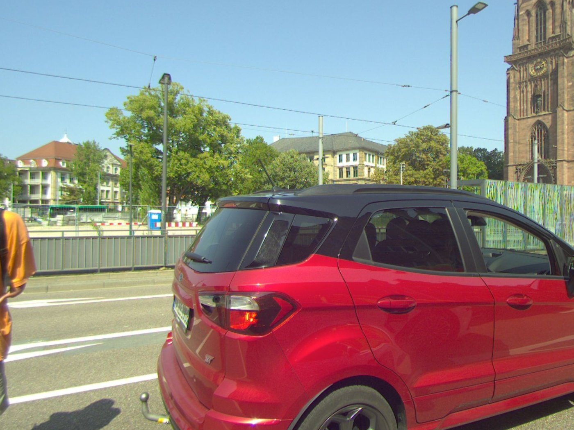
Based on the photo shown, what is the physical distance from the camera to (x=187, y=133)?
61676mm

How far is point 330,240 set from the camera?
210cm

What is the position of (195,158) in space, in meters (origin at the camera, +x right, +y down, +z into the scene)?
(-13.16, -7.90, 60.07)

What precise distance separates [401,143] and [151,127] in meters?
45.4

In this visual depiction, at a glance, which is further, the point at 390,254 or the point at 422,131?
the point at 422,131

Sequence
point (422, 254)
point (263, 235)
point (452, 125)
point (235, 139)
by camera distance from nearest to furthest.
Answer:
point (263, 235), point (422, 254), point (452, 125), point (235, 139)

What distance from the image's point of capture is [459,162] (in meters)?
71.2

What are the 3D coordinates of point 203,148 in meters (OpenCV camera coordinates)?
(-12.75, -9.91, 63.97)

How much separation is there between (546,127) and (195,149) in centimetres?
6401

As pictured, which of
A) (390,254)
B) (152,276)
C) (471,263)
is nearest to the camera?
(390,254)

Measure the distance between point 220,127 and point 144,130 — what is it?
10.9 m

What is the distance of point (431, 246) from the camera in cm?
272

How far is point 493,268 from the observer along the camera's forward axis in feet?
10.2

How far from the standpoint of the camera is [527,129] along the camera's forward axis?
75545 millimetres

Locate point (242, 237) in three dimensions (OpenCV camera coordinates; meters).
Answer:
(-0.21, 0.10, 1.93)

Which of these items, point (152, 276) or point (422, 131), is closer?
point (152, 276)

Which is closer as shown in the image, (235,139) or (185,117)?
(185,117)

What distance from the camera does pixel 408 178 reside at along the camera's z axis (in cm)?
7523

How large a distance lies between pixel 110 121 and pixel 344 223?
61.4m

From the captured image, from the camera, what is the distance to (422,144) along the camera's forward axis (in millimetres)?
74349

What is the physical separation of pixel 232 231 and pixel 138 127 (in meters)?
62.7

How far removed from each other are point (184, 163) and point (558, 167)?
212 feet

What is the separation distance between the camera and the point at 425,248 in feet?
9.17
